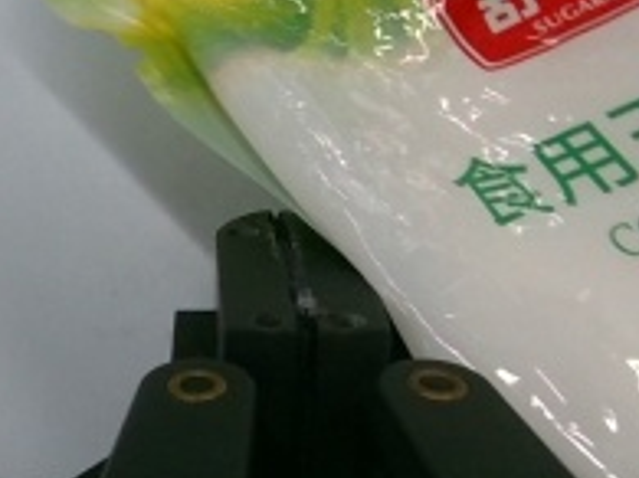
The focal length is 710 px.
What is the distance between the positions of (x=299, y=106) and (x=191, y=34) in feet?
0.084

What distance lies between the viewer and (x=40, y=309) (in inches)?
4.62

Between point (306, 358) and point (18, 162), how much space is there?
7.8 centimetres

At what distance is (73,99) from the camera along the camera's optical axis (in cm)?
13.1

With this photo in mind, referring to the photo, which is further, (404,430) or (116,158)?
(116,158)

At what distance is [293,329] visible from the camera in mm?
77

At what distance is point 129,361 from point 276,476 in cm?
4.3

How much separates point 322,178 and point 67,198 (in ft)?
0.183

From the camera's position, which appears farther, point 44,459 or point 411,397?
point 44,459

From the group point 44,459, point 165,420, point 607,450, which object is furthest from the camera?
point 44,459

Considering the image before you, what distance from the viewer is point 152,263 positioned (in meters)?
0.119

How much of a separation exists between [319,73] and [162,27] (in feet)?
0.089

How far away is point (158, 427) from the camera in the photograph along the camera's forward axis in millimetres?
64

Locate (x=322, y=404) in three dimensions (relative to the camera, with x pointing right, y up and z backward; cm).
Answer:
(0.0, -1.8, -7.7)

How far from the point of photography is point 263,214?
104mm

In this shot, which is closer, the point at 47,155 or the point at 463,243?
the point at 463,243

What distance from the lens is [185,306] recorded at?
0.382 feet

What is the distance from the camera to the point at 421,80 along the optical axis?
4.61 inches

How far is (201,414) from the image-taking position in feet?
0.218

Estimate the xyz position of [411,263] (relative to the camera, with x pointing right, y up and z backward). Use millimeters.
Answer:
(11, -3, -89)

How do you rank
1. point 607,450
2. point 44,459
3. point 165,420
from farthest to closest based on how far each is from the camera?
point 44,459
point 607,450
point 165,420

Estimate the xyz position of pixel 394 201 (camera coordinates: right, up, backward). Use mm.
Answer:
(9, 5, -92)

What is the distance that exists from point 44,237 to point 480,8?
0.271ft
